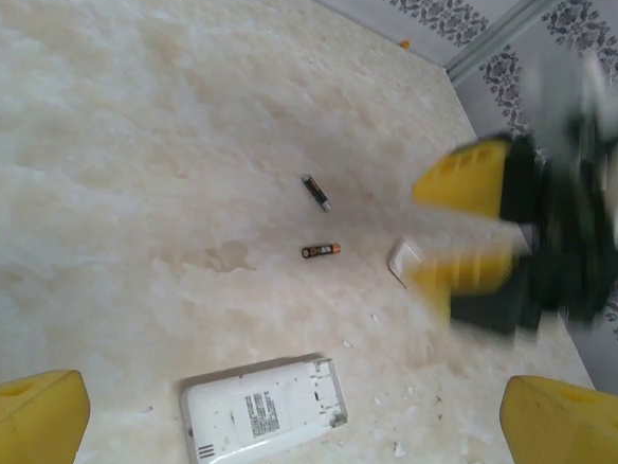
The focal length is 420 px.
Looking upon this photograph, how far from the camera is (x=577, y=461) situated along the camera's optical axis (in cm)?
7.2

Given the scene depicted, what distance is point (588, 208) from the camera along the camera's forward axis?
20.9cm

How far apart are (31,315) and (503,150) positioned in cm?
29.2

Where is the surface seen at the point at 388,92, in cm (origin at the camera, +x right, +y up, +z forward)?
(12.2, 21.4, 65.1)

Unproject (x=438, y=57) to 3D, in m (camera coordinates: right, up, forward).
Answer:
(0.272, 0.366, 0.892)

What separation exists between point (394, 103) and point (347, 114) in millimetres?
138

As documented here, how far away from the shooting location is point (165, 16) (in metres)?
0.412

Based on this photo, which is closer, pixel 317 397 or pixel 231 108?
pixel 317 397

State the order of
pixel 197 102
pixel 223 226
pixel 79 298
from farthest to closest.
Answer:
pixel 197 102, pixel 223 226, pixel 79 298

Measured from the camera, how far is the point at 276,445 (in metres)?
0.265

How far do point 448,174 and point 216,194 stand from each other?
185mm

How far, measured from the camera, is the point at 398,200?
0.525 m

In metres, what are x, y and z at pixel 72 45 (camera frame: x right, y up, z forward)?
(-0.190, 0.150, 0.327)

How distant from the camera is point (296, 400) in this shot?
0.289m

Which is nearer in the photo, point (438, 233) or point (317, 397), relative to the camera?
point (317, 397)

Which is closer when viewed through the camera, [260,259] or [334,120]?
[260,259]

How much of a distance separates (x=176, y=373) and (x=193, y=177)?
0.159m

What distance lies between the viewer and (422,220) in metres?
0.541

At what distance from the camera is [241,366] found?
11.60 inches

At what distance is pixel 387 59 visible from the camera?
2.319 feet

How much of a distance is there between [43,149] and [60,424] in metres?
0.251

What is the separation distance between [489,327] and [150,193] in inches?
9.71

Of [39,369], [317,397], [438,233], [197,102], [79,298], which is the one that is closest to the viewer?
[39,369]
